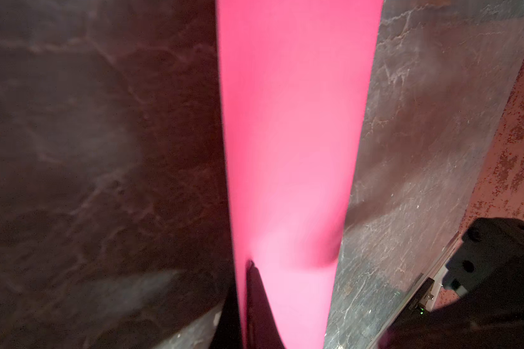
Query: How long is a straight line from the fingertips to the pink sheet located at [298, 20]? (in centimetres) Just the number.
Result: 9.9
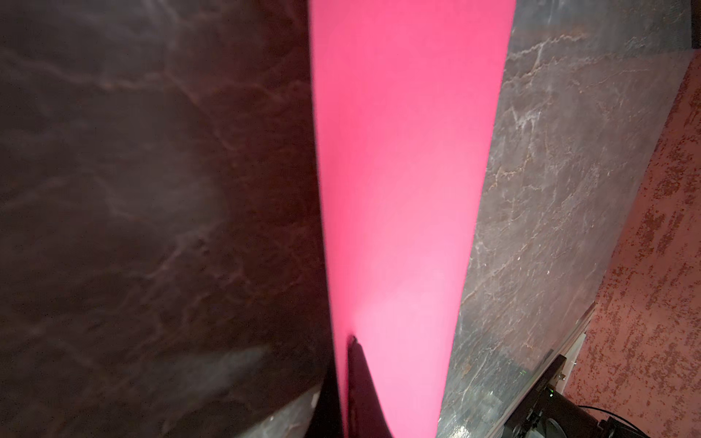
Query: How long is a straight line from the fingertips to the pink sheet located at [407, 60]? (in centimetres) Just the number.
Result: 9.9
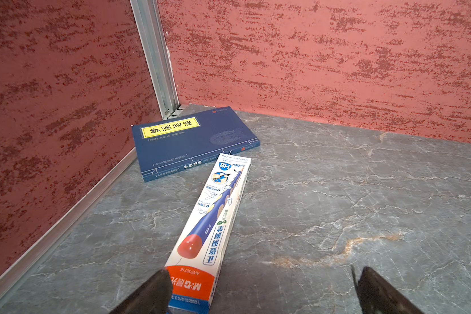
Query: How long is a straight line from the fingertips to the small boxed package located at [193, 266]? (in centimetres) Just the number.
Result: 10.8
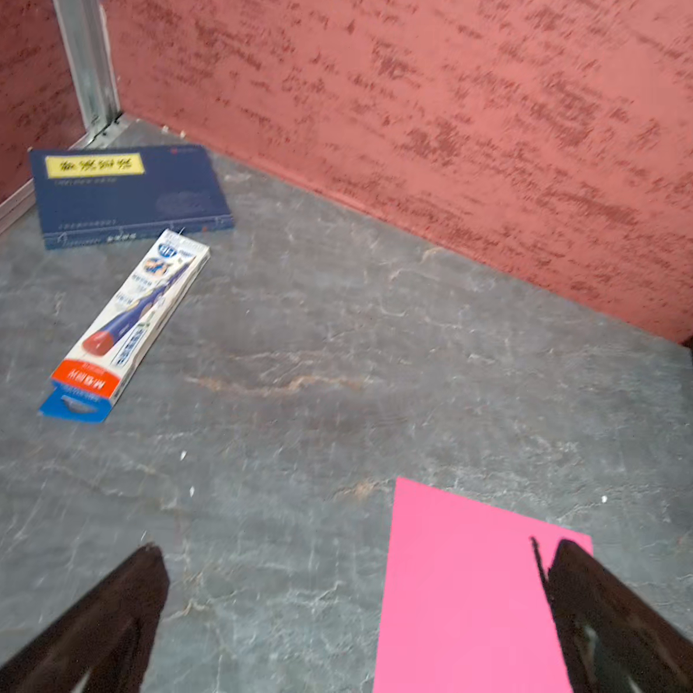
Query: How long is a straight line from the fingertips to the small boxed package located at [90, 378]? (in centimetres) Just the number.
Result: 31.0
